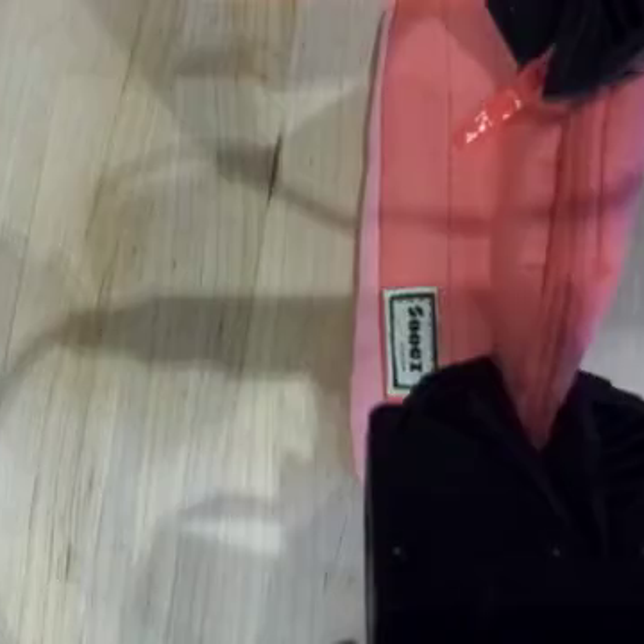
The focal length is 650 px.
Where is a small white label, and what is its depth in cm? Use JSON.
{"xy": [408, 303], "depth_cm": 22.2}
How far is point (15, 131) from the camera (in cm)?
26.3
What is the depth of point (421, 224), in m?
0.22
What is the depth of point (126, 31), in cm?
27.0
